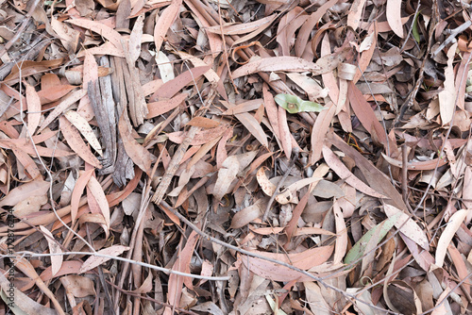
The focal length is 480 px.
I need the length of the curled dry leaf at (346, 174). Round it.
Answer:
11 centimetres
please estimate depth for the green leaf at (367, 237)
Round it.
Answer:
68 centimetres
What would the green leaf at (367, 237) measure tip to tip? Round it.
Answer:
10 centimetres
How long would the twig at (115, 258) be if I held it up to a ruler? Round it.
Answer:
30 centimetres
The broken leaf fragment at (296, 104), length end to end? Round it.
Answer:
7 centimetres
What's the depth of the broken leaf fragment at (296, 104) in this frame? Round it.
Answer:
69 centimetres
From this photo, how wide is the green leaf at (367, 237)? Round it.
Answer:
2 centimetres
